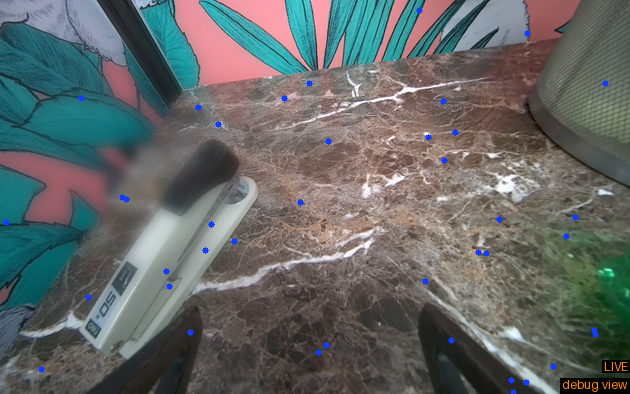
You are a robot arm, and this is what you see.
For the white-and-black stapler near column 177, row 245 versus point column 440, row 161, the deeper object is point column 440, row 161.
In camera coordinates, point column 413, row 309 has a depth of 14.5 cm.
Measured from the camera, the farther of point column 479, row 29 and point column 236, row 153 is point column 479, row 29.
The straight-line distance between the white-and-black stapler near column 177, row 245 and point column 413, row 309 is 16.7 cm.
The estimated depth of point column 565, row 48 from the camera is 19.7 cm.
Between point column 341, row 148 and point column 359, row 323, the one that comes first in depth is point column 359, row 323.
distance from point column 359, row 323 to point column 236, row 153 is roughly 20.9 cm
